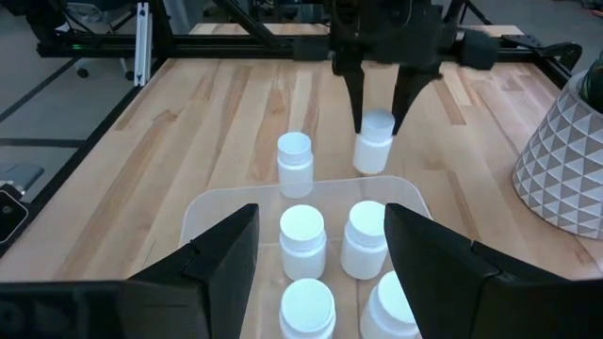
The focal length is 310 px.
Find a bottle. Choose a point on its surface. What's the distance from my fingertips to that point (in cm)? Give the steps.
Where the fingertips would meet: pixel (329, 220), depth: about 10.9 cm
Bottle: pixel (374, 144), depth: about 33.3 cm
Ahead = object depth - fingertip depth = 33.3 - 10.9 = 22.4 cm
Right of the fingertips: about 7.1 cm
Down from the fingertips: about -4.4 cm
Distance = sqrt(ahead^2 + right^2 + down^2) = sqrt(22.4^2 + 7.1^2 + (-4.4)^2) = 23.9 cm
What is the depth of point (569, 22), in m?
2.80
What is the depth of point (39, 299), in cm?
3.5
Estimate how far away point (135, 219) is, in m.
0.34
